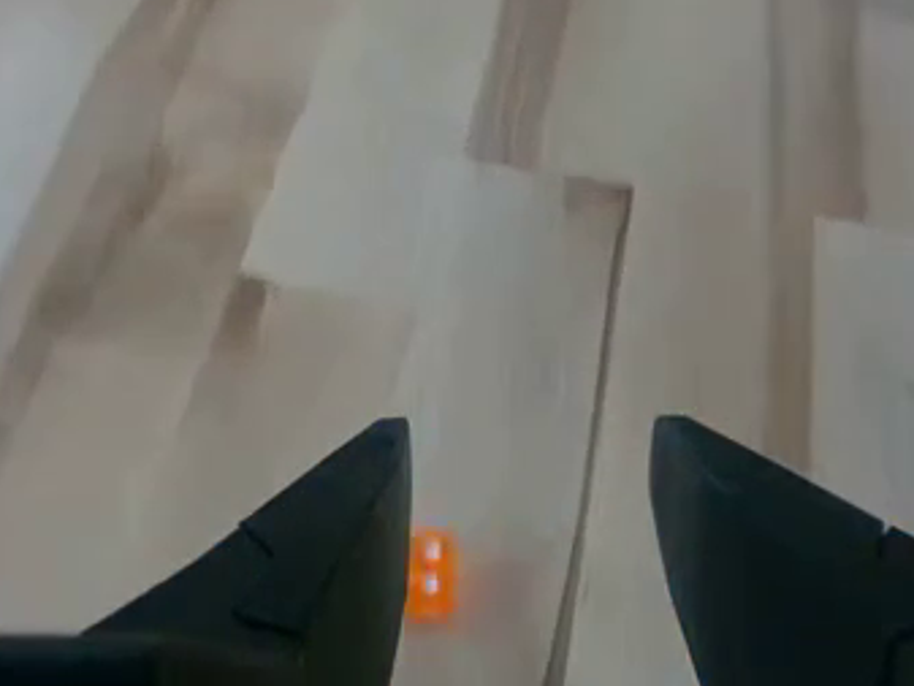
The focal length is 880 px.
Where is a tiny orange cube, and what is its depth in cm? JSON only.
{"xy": [432, 573], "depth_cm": 17.0}
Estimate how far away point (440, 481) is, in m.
0.18
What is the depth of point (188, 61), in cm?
23.9
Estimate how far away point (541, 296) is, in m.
0.20
